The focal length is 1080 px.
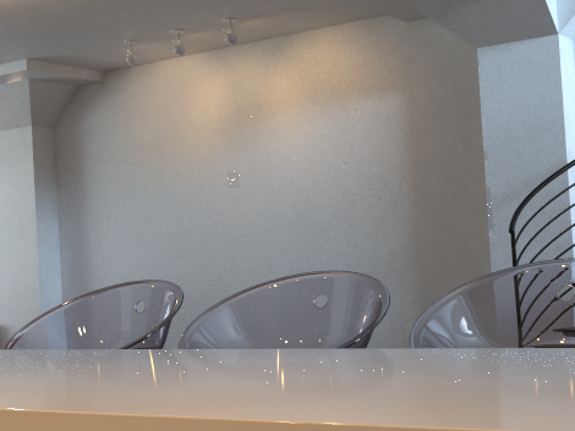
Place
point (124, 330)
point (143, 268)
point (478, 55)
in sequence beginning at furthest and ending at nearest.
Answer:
1. point (143, 268)
2. point (478, 55)
3. point (124, 330)

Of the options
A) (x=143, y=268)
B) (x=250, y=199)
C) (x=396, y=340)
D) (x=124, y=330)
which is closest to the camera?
(x=124, y=330)

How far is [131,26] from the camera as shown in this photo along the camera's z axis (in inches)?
334

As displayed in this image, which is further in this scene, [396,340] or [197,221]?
[197,221]

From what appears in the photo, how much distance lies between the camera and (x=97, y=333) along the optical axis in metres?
3.17

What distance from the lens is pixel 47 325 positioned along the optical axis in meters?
3.14

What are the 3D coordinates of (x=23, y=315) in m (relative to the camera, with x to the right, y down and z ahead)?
(-2.57, 0.98, 10.46)

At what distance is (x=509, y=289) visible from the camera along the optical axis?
2495mm

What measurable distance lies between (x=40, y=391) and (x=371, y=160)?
7.19m

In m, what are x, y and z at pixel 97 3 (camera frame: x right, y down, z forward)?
(-1.36, -1.52, 7.70)

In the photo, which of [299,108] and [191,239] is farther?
[191,239]

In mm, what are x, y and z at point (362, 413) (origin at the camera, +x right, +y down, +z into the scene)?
(86, 226, 1243)

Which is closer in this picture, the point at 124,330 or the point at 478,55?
the point at 124,330

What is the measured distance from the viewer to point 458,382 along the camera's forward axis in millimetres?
1500

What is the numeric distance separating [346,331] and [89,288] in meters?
7.94

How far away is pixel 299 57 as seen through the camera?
9.12 metres

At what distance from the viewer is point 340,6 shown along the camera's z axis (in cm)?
829

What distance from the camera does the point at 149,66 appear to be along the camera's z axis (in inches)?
394

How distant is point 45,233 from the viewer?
10479 millimetres

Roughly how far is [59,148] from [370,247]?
3602mm

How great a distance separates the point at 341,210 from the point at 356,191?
0.21 meters

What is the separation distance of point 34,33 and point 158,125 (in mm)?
1755

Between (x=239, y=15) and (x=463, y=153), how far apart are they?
2.01 meters
